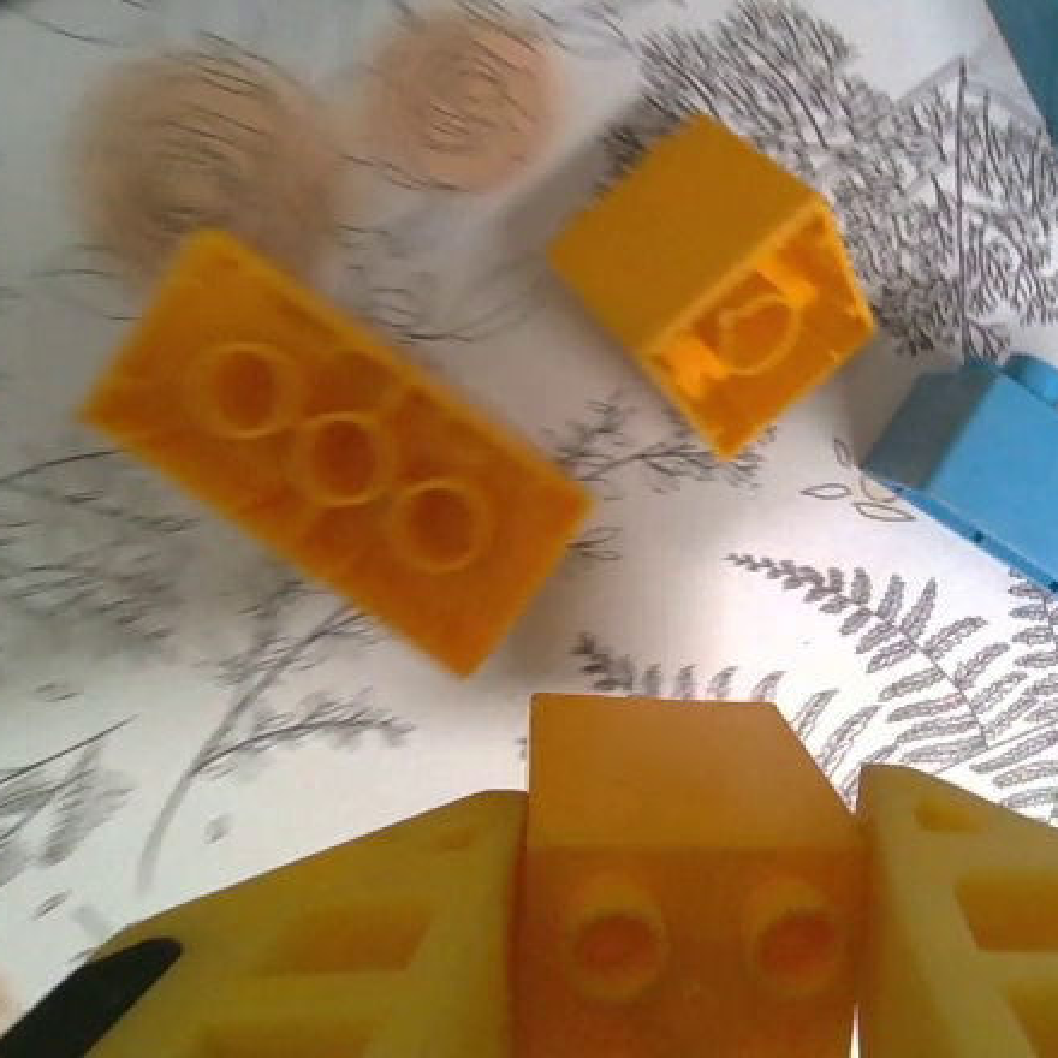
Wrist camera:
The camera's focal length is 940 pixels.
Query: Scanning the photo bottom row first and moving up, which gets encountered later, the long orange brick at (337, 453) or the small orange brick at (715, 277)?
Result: the small orange brick
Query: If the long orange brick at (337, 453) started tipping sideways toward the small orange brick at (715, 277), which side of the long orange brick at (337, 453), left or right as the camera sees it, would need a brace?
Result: right
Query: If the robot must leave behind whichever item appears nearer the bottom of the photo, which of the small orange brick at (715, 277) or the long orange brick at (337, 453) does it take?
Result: the small orange brick
